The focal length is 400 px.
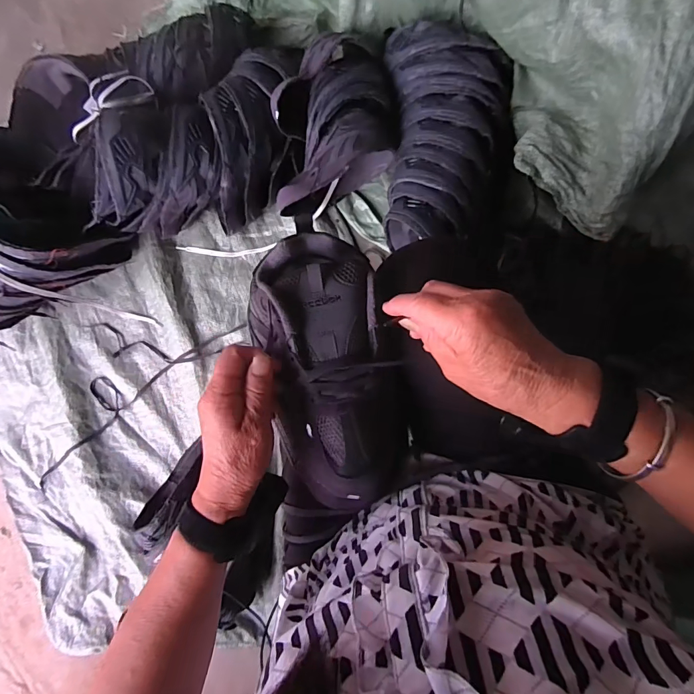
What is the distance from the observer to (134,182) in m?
0.634

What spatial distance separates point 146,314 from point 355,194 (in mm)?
492

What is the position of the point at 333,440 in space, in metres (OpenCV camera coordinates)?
(-0.012, 0.080, 0.346)

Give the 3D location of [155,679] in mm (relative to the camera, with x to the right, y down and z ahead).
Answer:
(-135, 235, 285)

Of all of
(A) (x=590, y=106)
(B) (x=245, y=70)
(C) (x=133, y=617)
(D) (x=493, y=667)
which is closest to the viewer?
(D) (x=493, y=667)

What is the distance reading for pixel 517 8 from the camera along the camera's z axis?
0.550m

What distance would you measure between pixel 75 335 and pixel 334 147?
671 mm

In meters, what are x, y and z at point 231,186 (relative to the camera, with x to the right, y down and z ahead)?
(-0.201, -0.278, 0.699)

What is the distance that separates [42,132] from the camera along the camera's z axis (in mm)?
751

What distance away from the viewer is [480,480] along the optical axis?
36.4cm

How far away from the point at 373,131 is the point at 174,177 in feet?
1.118

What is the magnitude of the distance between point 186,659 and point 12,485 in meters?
0.835

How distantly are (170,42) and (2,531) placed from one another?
1.039 m

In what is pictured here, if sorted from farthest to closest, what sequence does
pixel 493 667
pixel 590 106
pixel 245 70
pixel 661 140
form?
pixel 245 70, pixel 590 106, pixel 661 140, pixel 493 667

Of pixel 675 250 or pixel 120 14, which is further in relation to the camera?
pixel 120 14

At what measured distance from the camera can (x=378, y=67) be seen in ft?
2.253

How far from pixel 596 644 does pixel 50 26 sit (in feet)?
4.457

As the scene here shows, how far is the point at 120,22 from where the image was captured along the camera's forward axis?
2.828 feet

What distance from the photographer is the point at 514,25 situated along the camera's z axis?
56.8 cm

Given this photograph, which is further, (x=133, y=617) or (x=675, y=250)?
(x=675, y=250)

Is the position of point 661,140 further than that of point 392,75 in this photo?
No

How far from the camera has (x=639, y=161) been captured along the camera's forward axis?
0.509 meters

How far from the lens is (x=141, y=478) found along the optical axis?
83.4 centimetres
